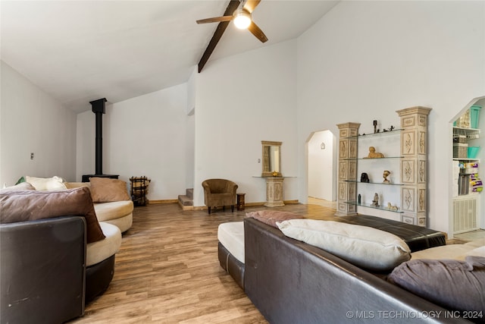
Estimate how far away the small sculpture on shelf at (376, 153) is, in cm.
445.9
